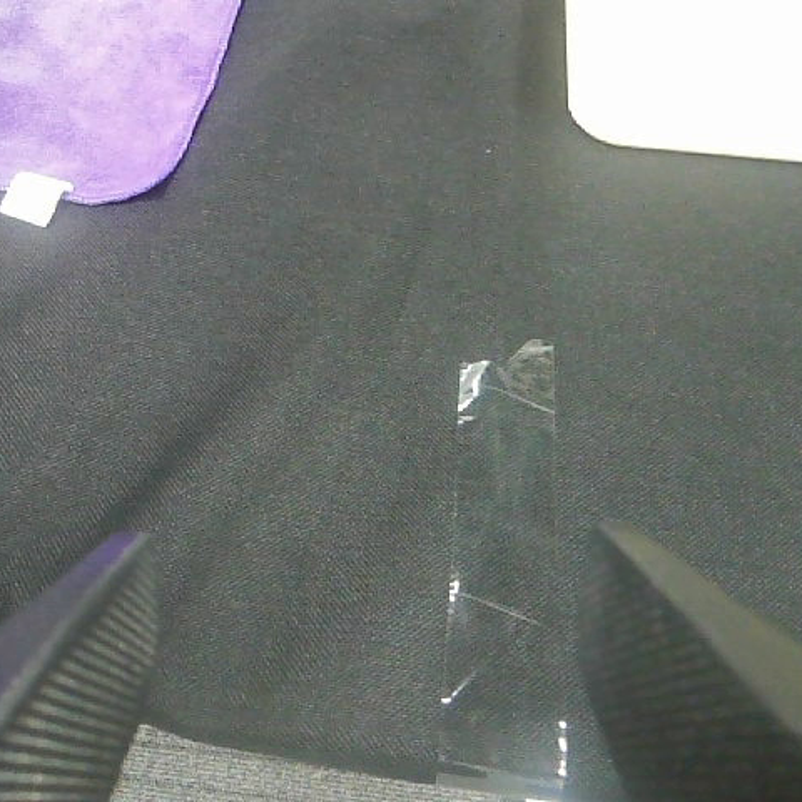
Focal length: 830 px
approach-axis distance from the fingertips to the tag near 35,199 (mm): 356
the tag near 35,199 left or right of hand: left
